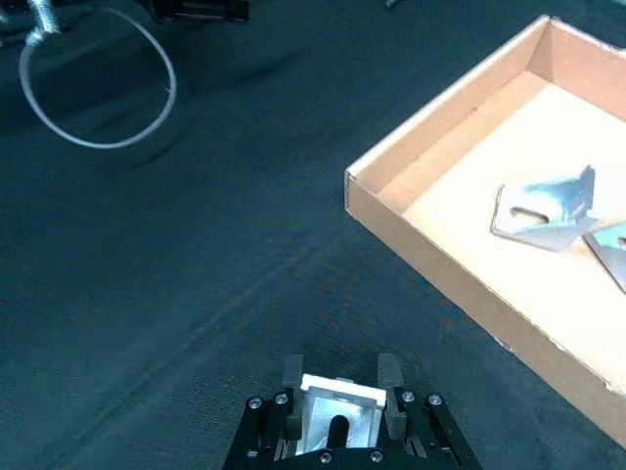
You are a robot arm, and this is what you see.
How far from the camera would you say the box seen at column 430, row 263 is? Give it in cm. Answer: 20.5
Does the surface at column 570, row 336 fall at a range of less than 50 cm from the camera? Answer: yep
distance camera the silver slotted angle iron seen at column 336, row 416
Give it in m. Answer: 0.182
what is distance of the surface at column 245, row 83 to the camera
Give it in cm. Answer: 30.6
